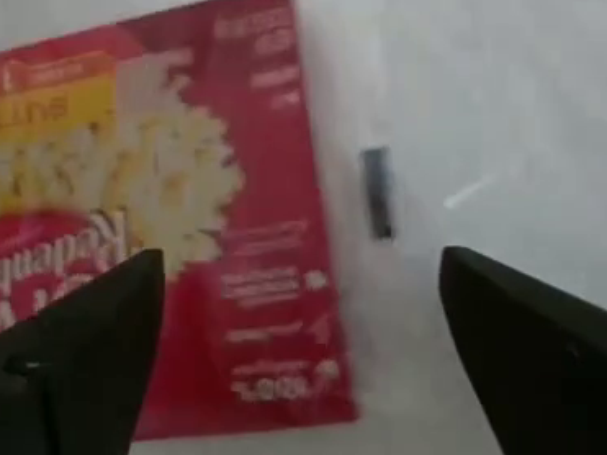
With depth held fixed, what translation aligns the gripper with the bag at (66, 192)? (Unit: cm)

left by 5.6, then up by 0.7

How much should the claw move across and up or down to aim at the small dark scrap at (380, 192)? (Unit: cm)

right by 2.1, then up by 0.7

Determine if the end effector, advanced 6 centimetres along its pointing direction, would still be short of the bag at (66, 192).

no

